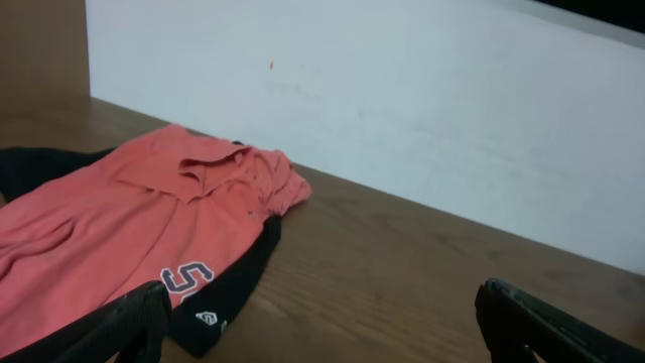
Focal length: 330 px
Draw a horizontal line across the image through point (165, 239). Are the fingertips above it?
no
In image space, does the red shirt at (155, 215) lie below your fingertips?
no
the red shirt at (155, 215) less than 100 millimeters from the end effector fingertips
no
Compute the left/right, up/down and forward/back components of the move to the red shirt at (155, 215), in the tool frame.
left by 191 millimeters / down by 123 millimeters / forward by 242 millimeters
